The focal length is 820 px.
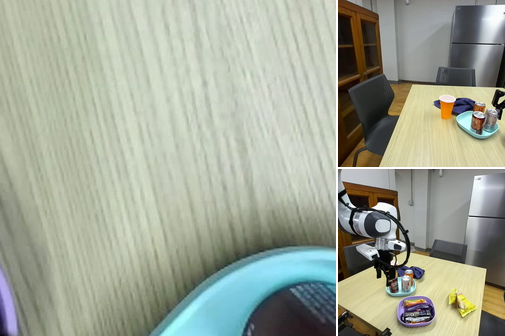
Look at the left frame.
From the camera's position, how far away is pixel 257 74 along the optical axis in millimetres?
334

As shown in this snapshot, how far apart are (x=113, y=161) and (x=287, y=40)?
0.271 ft

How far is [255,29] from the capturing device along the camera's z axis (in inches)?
12.97

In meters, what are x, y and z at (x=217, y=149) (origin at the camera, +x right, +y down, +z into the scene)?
(0.019, -0.008, 0.339)

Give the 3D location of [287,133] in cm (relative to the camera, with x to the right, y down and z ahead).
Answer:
(4.6, -1.4, 34.3)

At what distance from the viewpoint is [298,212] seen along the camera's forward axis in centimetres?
35.3

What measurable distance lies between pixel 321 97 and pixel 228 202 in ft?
0.183

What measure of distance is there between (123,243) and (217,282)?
4.3 cm

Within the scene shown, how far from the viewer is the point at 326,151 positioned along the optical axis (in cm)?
34.9

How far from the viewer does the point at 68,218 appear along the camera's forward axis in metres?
0.334

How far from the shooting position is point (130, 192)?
33.7cm

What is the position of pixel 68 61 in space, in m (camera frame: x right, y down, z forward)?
(-0.039, -0.042, 0.317)

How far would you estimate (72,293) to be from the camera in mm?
343

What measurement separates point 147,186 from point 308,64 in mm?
79

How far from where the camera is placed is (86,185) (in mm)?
332

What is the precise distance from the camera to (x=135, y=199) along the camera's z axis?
0.338 meters
